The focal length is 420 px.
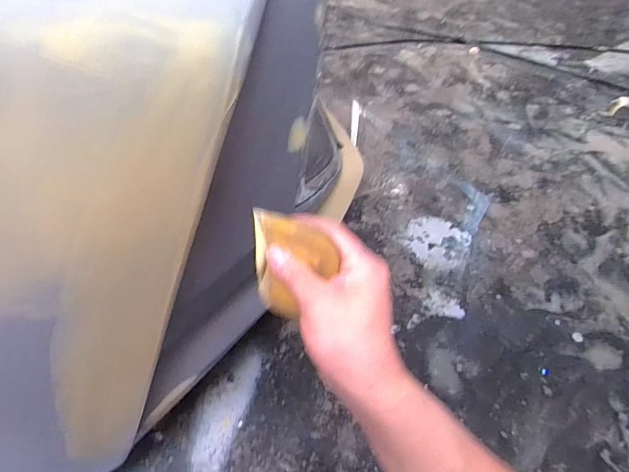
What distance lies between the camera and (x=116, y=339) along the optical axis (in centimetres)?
29.8

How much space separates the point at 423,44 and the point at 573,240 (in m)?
0.79

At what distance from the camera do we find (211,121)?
0.787 ft

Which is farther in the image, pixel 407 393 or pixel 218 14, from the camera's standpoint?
pixel 407 393

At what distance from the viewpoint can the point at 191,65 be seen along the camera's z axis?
21.7 cm

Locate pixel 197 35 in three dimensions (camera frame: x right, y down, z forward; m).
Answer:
(-0.062, -0.106, 0.217)

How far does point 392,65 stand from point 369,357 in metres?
1.17

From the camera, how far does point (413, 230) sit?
892 millimetres

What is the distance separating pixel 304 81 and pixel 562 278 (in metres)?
0.68

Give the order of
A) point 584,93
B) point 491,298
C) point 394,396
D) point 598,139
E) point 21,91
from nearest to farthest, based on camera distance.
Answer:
point 21,91
point 394,396
point 491,298
point 598,139
point 584,93

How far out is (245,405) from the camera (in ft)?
2.24

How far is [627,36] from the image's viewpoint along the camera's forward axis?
4.157 ft

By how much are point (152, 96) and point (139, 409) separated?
1.033 ft

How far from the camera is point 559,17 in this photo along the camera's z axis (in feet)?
4.33

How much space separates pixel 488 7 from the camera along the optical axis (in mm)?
1442

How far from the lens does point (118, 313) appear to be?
282 mm

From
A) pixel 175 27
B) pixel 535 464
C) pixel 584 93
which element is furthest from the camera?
pixel 584 93

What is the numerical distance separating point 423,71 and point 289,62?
0.99 meters

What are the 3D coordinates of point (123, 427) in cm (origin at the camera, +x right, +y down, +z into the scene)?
(-18.4, 18.3, 40.0)

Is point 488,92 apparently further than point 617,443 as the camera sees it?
Yes

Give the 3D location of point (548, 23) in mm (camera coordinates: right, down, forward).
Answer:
(743, -673, 1315)

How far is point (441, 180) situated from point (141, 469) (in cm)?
81.3

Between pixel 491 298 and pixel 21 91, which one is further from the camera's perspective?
pixel 491 298
